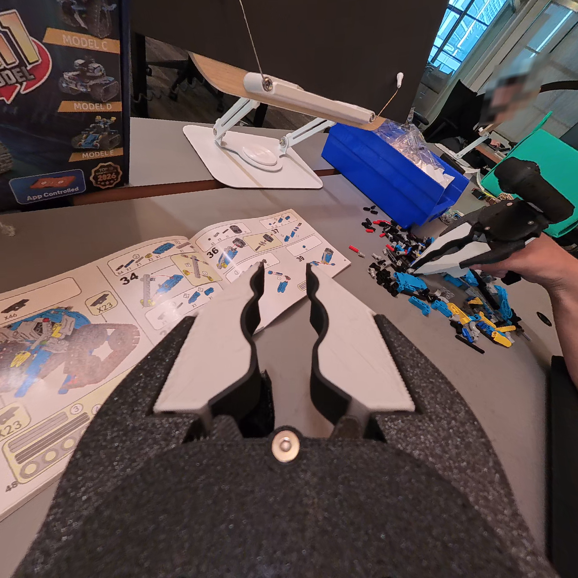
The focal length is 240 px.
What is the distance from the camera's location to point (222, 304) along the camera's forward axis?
3.88 inches

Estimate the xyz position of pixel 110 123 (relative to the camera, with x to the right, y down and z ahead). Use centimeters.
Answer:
(-15.9, -14.7, 21.6)

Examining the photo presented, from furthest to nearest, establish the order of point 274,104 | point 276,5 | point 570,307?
point 570,307
point 274,104
point 276,5

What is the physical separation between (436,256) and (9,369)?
486 millimetres

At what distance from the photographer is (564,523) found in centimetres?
21.8

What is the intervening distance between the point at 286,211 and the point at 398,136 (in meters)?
0.357

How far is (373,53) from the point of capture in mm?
325

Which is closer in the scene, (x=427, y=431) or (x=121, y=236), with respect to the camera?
(x=427, y=431)

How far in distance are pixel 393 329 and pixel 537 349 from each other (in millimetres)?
523

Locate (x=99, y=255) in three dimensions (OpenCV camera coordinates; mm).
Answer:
(-168, -30, 215)

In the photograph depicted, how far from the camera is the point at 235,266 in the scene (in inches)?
9.98

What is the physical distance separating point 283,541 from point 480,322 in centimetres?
46.7

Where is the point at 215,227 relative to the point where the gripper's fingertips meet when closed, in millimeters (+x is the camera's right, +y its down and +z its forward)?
(-82, -54, 117)

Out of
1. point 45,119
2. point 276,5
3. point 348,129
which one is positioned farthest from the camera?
point 348,129

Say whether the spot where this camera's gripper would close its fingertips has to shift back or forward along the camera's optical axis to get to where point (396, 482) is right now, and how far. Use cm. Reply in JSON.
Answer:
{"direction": "back", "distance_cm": 10.6}

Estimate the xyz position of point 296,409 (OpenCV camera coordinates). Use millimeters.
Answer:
(6, 101, 203)

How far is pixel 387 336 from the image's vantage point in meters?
0.085

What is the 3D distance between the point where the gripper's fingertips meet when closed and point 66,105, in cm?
21.1

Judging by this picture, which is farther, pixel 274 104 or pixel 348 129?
pixel 348 129

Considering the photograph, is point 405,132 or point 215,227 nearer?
point 215,227

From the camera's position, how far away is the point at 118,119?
218mm

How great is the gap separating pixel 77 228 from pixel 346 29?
1.204 ft

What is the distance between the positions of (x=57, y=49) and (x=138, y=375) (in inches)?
8.99

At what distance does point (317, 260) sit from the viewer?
0.328m

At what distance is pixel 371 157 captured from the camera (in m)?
0.490

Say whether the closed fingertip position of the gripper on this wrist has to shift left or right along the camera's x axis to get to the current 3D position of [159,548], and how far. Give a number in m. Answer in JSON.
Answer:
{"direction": "left", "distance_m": 0.021}

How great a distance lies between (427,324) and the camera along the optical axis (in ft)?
1.123
